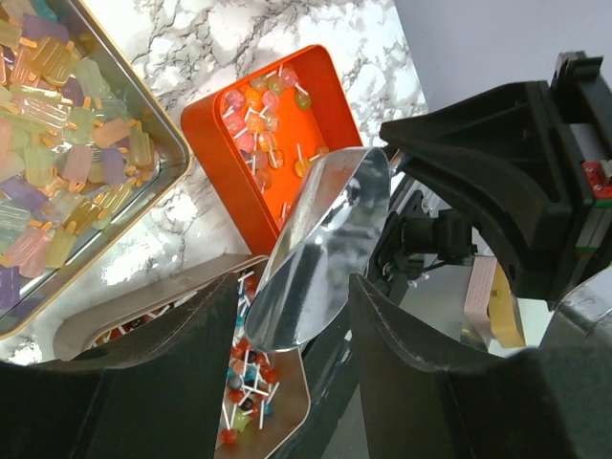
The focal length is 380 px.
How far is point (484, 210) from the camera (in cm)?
17.7
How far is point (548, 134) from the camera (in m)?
0.16
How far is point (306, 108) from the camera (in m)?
0.47
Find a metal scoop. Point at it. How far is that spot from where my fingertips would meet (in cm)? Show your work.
Where the fingertips would meet: pixel (292, 281), depth ≈ 14.9 cm
Metal scoop: pixel (335, 225), depth ≈ 17.6 cm
Forward = object depth - fingertip depth = 17.6 - 14.9 = 2.7 cm
Right of the fingertips ≈ 1.9 cm
Down from the fingertips ≈ -2.3 cm
Total distance = √(forward² + right² + down²) = √(2.7² + 1.9² + (-2.3)²) = 4.0 cm
